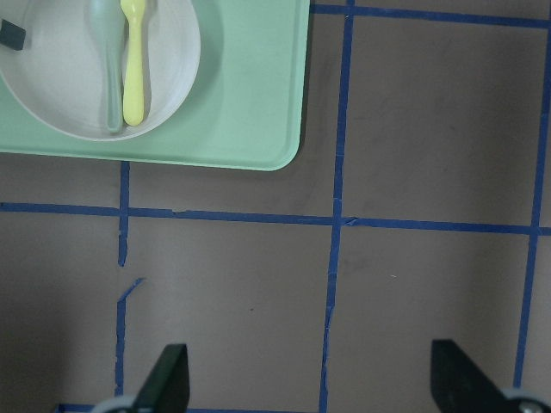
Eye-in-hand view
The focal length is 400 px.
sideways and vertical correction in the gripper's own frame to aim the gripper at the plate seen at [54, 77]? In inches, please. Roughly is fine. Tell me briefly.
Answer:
Go 10 inches left and 7 inches up.
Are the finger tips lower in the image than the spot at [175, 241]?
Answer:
Yep.
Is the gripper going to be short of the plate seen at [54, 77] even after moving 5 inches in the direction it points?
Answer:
Yep.
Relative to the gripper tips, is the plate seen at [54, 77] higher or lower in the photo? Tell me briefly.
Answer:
The plate seen at [54, 77] is higher in the photo.
